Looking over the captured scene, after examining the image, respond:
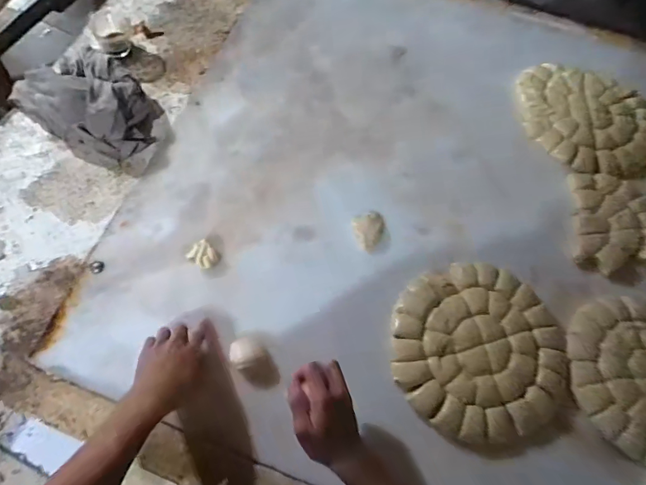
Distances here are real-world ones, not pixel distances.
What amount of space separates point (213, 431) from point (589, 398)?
1.903 ft

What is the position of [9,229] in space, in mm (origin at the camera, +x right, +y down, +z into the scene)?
(-530, -22, 681)

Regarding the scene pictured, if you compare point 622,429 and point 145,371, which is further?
point 622,429

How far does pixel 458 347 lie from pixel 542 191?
41.4 centimetres

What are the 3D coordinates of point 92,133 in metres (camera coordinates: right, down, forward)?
(-0.409, -0.193, 0.731)

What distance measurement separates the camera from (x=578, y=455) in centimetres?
68.9

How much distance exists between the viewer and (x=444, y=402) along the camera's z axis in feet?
2.246

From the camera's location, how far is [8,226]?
2.237ft

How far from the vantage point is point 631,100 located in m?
1.016

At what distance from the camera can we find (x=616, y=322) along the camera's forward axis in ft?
2.556

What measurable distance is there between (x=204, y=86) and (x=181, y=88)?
1.85 inches

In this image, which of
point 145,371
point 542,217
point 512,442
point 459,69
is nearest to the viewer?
point 145,371

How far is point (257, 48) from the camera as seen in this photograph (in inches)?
38.12

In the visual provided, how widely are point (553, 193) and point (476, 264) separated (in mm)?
253

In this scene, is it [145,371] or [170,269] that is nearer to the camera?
[145,371]

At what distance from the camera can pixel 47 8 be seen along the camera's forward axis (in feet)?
5.148

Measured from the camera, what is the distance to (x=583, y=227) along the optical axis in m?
0.895

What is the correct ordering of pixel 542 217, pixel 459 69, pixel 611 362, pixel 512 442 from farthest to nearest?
pixel 459 69
pixel 542 217
pixel 611 362
pixel 512 442

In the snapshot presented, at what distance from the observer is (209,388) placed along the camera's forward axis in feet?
2.093

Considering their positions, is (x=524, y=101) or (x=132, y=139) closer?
(x=132, y=139)

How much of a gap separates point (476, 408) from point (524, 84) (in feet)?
2.276

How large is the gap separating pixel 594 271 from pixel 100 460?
33.48 inches

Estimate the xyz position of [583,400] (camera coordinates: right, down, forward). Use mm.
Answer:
(398, 244, 726)
